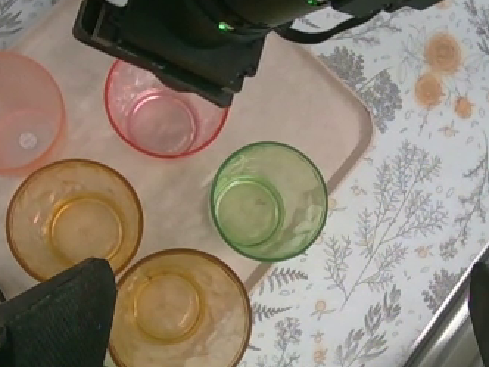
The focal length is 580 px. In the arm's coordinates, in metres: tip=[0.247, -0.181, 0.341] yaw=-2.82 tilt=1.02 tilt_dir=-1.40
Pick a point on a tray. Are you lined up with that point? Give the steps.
Tray: at (295, 103)
Where the gripper would land, going straight down: (209, 276)
Offset right in the image ≈ 0.081 m
Offset up in the image ≈ 0.150 m
Image right, in the arm's axes = (cos(yaw), sin(yaw)) = (cos(-2.82), sin(-2.82)) = (-0.949, -0.316)
Image up, in the arm's axes = (-sin(yaw), cos(yaw)) = (0.316, -0.949)
Move = offset right * image right + offset up * image up = 0.081 * (-0.949, -0.316) + 0.150 * (0.316, -0.949) = (-0.029, -0.168) m
Goal = tip + move = (0.247, -0.181) + (-0.029, -0.168) = (0.218, -0.349) m
Distance to move = sqrt((-0.029)^2 + (-0.168)^2) = 0.170 m
Lined up (within 0.02 m)? 0.170 >= 0.02, so no
